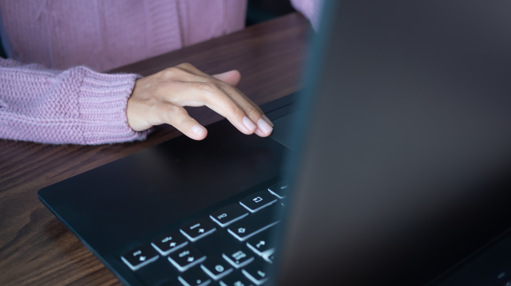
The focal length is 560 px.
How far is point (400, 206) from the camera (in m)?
0.365
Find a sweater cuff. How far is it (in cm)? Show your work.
Location: (107, 107)
Endpoints: (99, 73), (114, 142)
Apparent size = sqrt((114 - 99)^2 + (142 - 73)^2) = 71 px
Physical size: about 9.0 cm
Depth = focal length * physical size / apparent size = 560 * 9.0 / 71 = 71.0 cm
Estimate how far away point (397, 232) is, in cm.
37.8
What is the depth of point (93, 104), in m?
0.703
